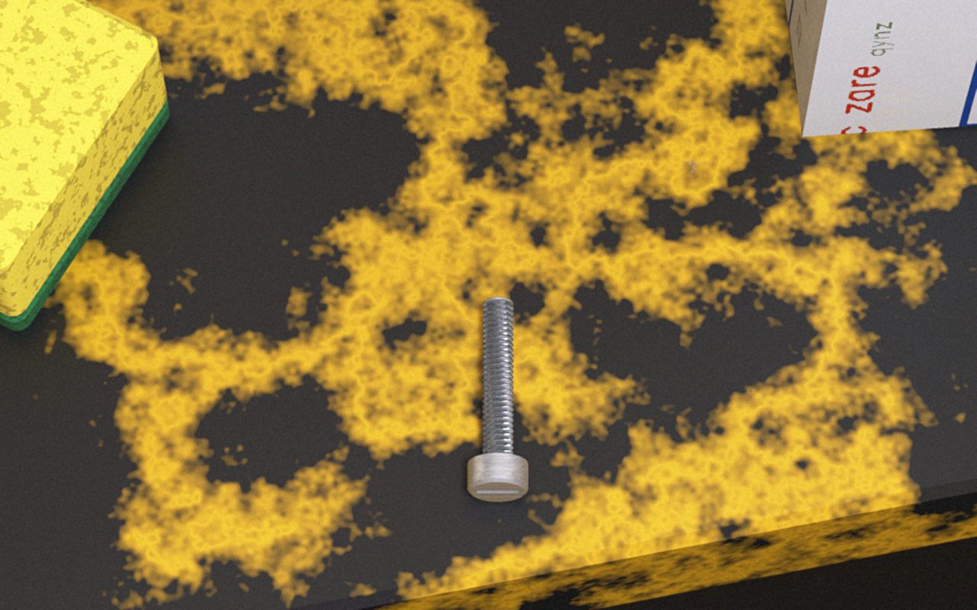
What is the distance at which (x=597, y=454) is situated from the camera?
25.62 inches

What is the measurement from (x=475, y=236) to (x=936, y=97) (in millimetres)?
94

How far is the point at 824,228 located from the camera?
0.67m

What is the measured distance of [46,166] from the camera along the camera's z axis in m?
0.64

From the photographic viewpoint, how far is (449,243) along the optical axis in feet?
2.19

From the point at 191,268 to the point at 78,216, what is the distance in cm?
2.5

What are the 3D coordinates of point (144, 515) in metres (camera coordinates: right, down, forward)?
(-0.065, 0.040, 0.646)

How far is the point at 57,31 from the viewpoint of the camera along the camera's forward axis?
25.69 inches

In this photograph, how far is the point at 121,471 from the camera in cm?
64.9

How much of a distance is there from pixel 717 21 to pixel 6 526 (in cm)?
17.5

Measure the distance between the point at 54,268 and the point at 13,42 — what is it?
45 mm

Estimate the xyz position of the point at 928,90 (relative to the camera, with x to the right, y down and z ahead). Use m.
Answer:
(0.085, -0.042, 0.664)

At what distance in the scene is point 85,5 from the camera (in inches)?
25.79

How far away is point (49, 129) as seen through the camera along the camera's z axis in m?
0.64
